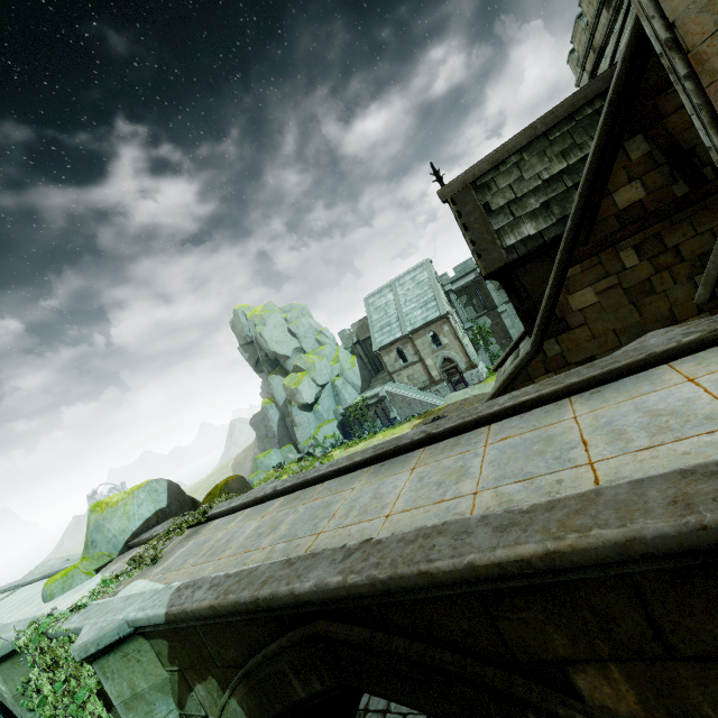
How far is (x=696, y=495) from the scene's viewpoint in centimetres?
244

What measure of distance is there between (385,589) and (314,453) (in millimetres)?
31901

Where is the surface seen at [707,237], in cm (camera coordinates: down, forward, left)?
(-265, 781, -758)

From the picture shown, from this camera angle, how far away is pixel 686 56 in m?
4.45

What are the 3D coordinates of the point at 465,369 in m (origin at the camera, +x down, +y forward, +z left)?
(1.04, 35.06, -10.35)

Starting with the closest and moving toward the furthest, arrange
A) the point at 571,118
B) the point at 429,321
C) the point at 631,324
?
1. the point at 631,324
2. the point at 571,118
3. the point at 429,321

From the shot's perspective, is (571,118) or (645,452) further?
(571,118)

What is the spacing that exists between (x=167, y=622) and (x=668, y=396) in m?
7.30

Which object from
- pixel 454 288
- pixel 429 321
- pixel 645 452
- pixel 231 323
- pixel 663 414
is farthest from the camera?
pixel 231 323

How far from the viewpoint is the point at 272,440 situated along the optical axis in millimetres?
63844

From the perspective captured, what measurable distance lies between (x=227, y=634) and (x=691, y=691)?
4.98 meters

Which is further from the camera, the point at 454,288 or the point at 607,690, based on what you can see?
the point at 454,288

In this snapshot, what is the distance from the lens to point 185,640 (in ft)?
17.7

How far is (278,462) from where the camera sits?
124ft

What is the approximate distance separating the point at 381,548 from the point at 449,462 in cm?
217

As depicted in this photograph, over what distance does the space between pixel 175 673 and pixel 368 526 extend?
13.7 ft

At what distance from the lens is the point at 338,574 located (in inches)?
148

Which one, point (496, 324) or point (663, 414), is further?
point (496, 324)

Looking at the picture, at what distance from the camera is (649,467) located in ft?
10.8

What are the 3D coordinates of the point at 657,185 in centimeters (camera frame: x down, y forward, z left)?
(-384, 795, -662)

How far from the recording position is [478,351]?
125ft

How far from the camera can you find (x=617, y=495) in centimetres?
281

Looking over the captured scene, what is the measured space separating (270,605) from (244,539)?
3390mm
